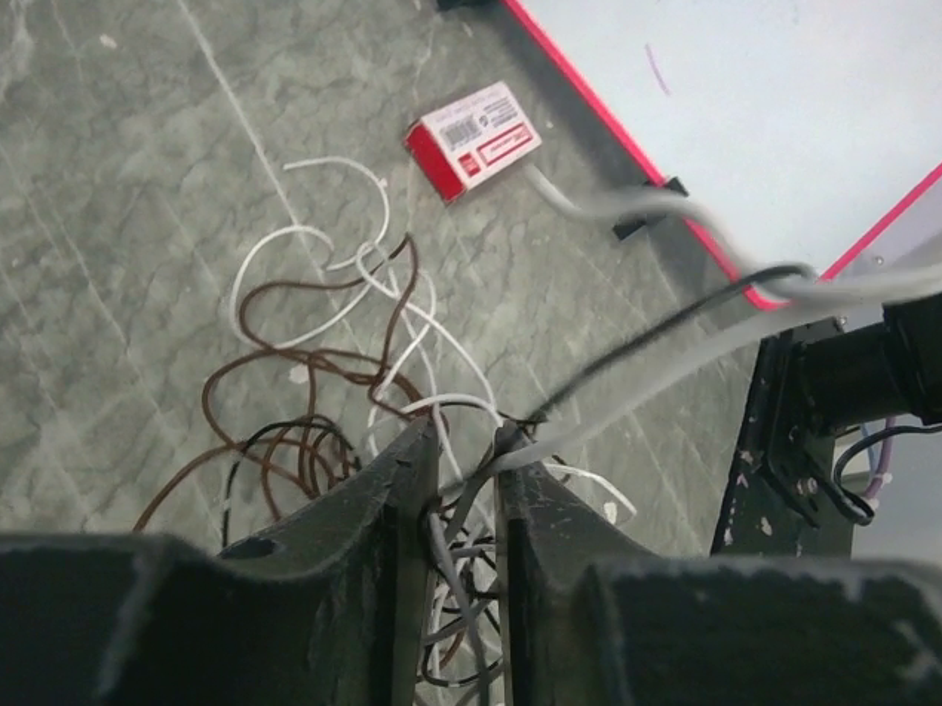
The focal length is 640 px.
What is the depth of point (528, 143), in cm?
32.1
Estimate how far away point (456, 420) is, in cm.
26.1
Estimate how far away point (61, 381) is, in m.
0.178
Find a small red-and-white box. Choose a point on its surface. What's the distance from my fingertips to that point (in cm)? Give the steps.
Where the fingertips would meet: pixel (464, 435), depth ≈ 14.9 cm
Small red-and-white box: pixel (476, 134), depth ≈ 29.7 cm
Forward = object depth − fingertip depth = 29.7 − 14.9 = 14.8 cm
Right of the fingertips ≈ 0.0 cm
Down from the fingertips ≈ -12.2 cm
Straight-line distance = √(forward² + right² + down²) = √(14.8² + 0.0² + (-12.2)²) = 19.2 cm
